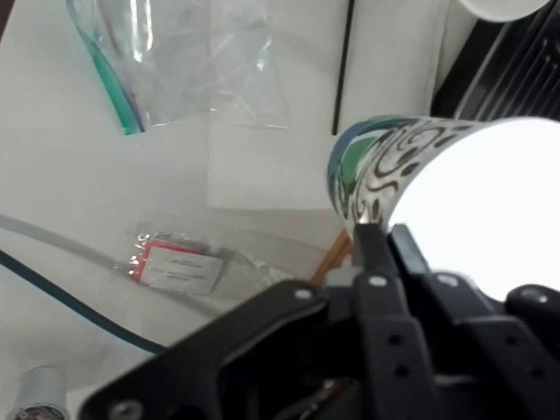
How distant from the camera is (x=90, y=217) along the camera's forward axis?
0.419 m

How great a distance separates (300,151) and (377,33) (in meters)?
0.110

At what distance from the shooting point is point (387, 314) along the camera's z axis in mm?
107

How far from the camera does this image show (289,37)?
0.391 m

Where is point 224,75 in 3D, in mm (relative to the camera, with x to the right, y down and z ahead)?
(-34, -82, 323)

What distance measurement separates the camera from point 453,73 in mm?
431

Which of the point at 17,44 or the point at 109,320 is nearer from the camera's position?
the point at 17,44

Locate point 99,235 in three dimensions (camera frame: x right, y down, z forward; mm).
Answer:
(-145, 21, 428)

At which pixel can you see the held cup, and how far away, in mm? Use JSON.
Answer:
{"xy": [382, 174], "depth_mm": 184}

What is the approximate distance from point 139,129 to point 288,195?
0.136 meters

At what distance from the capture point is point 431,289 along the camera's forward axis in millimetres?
124

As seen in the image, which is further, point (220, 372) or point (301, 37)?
point (301, 37)

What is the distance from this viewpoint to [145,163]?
40.9cm

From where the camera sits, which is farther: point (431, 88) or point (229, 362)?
point (431, 88)

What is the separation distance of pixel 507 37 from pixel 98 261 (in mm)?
368

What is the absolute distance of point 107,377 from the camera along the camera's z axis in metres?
0.500

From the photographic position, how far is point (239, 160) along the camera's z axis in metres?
0.427

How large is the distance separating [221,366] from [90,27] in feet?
0.970
